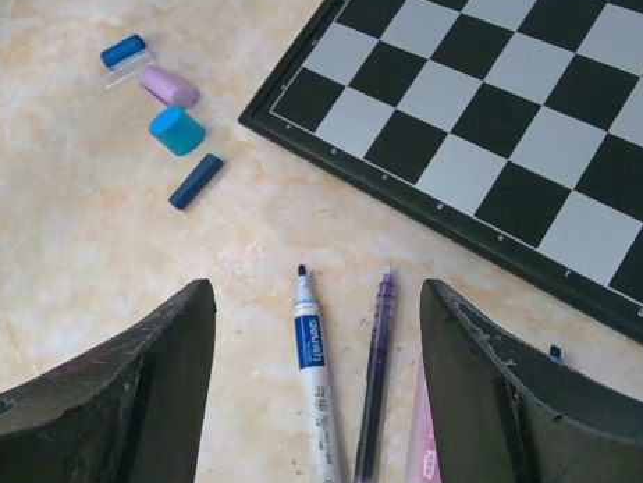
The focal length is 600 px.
How far in the gripper's pointing direction does the blue pen seen at [306, 322] lie beyond the fingertips?
a) 16.8 centimetres
b) 8.3 centimetres
c) 11.8 centimetres
b
How far in the gripper's pointing direction does the lilac cap seen at [163, 82] lie beyond the fingertips?
a) 24.9 centimetres
b) 43.7 centimetres
a
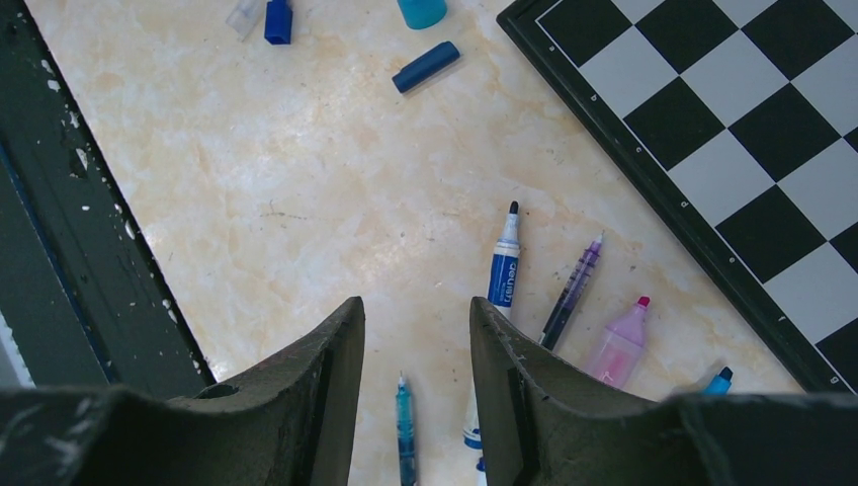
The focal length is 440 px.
How far in the gripper's pointing direction does the blue marker seen at [719, 382] lie beyond the fingertips, in cm?
0.9 centimetres.
How far in the gripper's pointing direction does the pink highlighter seen at [615, 354] lie beyond the fingertips?
a) 2.4 centimetres
b) 3.4 centimetres
c) 5.0 centimetres
a
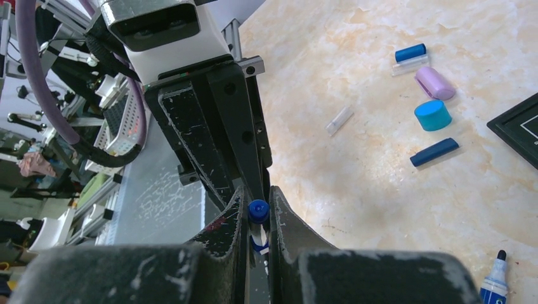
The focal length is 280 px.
How far in the gripper's pointing direction does the blue cap seen at [432, 114] lie beyond the fingertips?
a) 5.5 centimetres
b) 11.3 centimetres
b
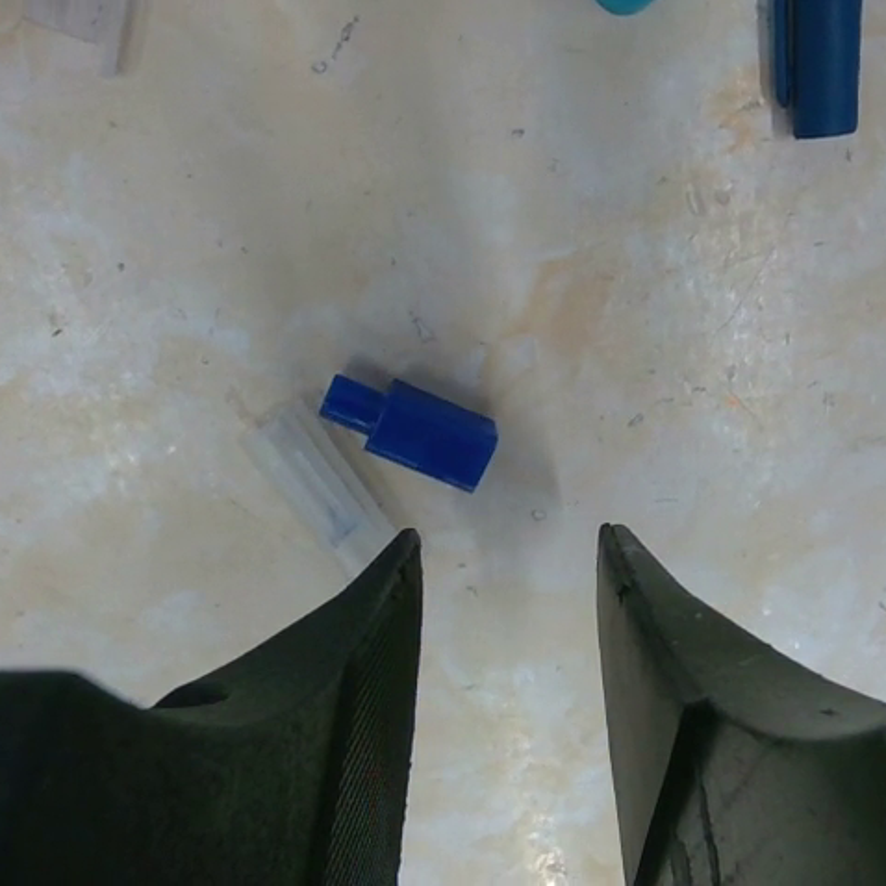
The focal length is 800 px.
How far in the gripper's pointing direction does the small blue cap seen at [434, 436] lie beyond the fingertips?
a) 6.9 centimetres
b) 13.9 centimetres
c) 3.5 centimetres
d) 1.7 centimetres
d
